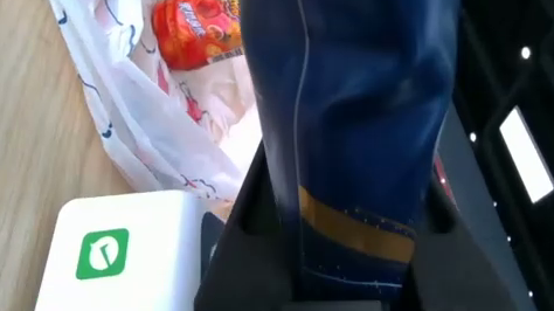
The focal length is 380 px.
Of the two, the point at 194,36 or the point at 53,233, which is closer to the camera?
the point at 53,233

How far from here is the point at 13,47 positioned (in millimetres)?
164

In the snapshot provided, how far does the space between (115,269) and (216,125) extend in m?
0.260

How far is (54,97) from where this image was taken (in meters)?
0.183

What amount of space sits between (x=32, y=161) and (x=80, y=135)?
0.111 ft

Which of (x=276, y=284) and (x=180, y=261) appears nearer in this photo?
(x=276, y=284)

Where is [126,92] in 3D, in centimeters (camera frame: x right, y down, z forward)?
(-7.9, -3.4, 20.9)

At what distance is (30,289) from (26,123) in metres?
0.066

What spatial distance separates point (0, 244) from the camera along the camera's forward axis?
145 millimetres

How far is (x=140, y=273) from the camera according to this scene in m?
0.151

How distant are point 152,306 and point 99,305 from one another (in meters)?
0.019

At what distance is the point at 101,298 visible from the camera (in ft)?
0.482

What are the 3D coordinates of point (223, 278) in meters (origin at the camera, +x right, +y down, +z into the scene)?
(-0.009, 0.022, 0.071)

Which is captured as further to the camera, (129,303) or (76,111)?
(76,111)

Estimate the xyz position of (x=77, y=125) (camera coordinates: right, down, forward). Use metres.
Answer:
(-0.098, -0.015, 0.195)

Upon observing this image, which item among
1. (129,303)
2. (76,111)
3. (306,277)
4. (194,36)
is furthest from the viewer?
(194,36)

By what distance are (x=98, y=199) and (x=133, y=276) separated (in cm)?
3.9

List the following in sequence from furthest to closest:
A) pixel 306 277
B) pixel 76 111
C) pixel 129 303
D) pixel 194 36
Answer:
pixel 194 36, pixel 76 111, pixel 129 303, pixel 306 277

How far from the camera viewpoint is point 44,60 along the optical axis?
181 mm

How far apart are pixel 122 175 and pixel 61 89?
58 mm

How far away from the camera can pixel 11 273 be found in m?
0.147

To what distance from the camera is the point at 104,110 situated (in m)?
0.197

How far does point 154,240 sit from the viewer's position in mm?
157
